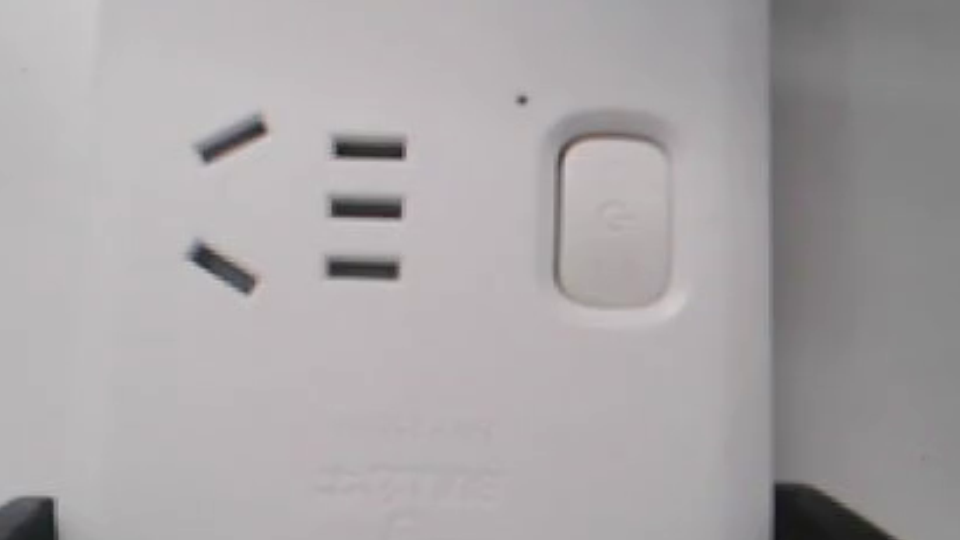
Tell me how wide the switch at (613,178) is. I need it in cm.

1.1 cm.

Guess how far the switch at (613,178) is from the lens.
Options: 5.9 cm | 11.4 cm

11.4 cm

From the image, estimate how long the switch at (613,178) really is.
Options: 4.7 cm | 2.8 cm | 1.7 cm | 7.7 cm

1.7 cm

depth of the power strip
Options: 6.1 cm | 11.0 cm

11.0 cm

